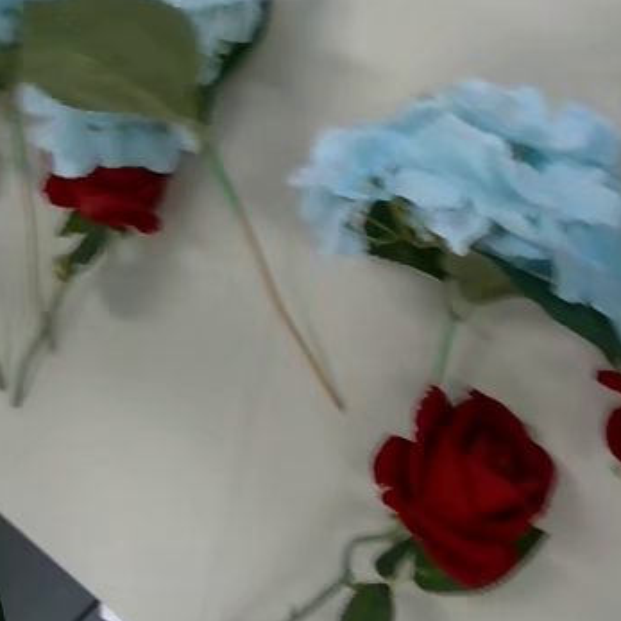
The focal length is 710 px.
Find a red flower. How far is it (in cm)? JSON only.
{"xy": [462, 476], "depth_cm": 32.1}
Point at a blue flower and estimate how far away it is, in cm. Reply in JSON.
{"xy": [491, 190], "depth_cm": 27.8}
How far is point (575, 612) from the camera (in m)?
0.368
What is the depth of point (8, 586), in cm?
208.6
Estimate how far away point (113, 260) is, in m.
0.536
